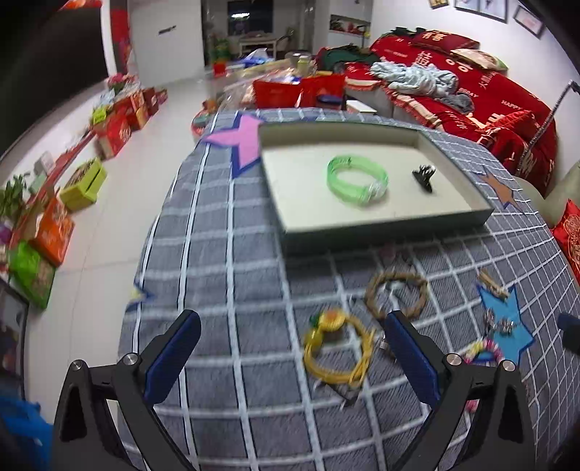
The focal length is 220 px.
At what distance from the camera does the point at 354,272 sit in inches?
7.30

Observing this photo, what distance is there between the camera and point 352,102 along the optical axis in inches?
60.37

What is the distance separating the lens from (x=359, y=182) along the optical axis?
10.11 inches

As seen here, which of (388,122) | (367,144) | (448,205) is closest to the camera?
(448,205)

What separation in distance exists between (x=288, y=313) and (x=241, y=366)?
0.05 metres

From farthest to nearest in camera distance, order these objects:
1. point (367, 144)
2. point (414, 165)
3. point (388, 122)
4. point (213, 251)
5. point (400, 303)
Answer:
point (388, 122), point (367, 144), point (414, 165), point (213, 251), point (400, 303)

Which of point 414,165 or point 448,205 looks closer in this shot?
point 448,205

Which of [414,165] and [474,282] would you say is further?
[414,165]

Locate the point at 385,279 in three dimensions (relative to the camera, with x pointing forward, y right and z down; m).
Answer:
(0.180, 0.080, 0.027)

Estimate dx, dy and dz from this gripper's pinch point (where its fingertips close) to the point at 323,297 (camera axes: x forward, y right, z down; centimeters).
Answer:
(4.0, 2.5, 0.4)

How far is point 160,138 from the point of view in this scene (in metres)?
1.51

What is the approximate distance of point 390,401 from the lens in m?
0.12

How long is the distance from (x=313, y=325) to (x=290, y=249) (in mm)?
63

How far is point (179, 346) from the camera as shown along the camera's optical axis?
8.2 centimetres

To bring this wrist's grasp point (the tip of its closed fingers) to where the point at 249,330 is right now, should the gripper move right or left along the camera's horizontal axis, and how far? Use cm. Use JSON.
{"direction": "left", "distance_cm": 3.1}

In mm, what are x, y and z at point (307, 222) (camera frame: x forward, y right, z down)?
(216, 15, -25)

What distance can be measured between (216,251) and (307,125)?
229mm

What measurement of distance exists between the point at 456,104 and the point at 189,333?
1.88 meters

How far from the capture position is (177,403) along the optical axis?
11.5 cm

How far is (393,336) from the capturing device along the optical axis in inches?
3.77

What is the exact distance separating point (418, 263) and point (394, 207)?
7.4 cm

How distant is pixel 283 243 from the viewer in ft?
0.59

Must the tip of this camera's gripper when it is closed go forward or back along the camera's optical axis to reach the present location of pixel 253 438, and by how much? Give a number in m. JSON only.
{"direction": "back", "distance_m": 0.024}

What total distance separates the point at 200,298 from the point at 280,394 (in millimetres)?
96

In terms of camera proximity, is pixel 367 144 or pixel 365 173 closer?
pixel 365 173

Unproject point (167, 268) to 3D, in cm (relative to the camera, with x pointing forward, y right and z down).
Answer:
(18.0, -11.3, 1.8)

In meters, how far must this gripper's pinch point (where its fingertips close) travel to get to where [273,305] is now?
0.04
